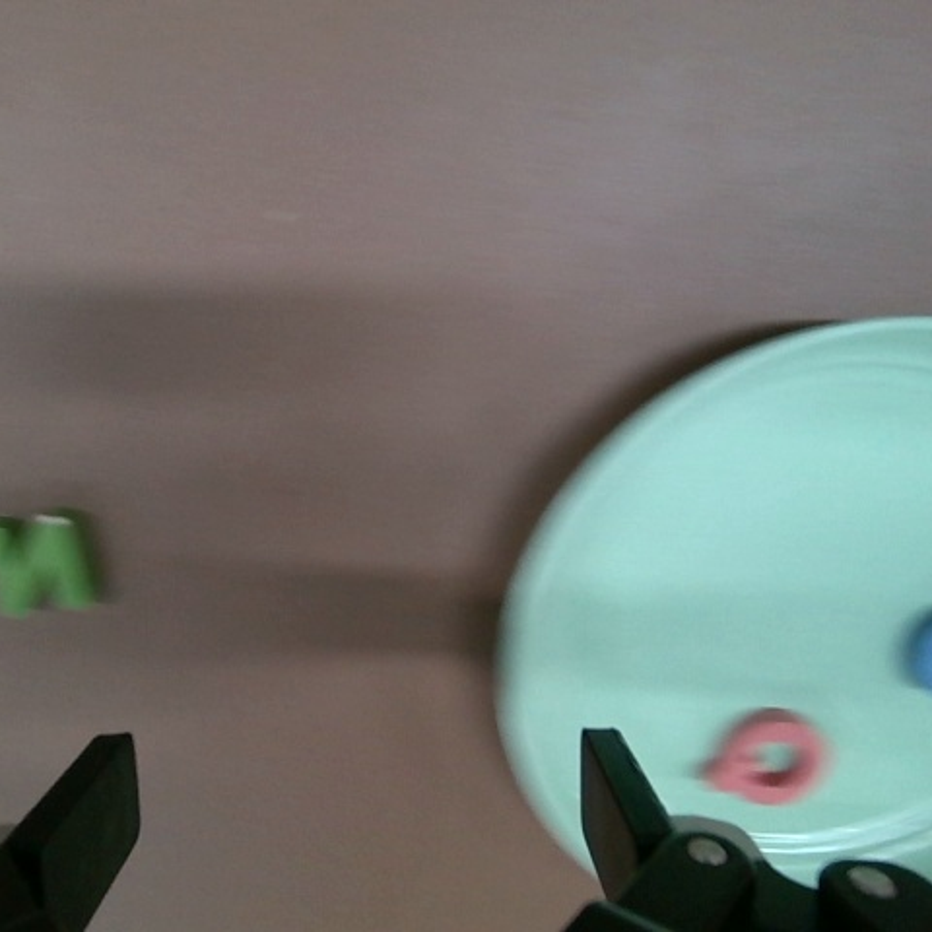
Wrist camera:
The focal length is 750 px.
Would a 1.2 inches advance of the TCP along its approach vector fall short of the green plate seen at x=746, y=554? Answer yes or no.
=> Yes
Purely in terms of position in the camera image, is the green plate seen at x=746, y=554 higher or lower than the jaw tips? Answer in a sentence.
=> The green plate seen at x=746, y=554 is higher in the camera image.
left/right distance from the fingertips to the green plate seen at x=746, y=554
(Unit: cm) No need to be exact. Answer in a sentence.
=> Measured left/right from the fingertips, the green plate seen at x=746, y=554 sits 11 centimeters to the right.
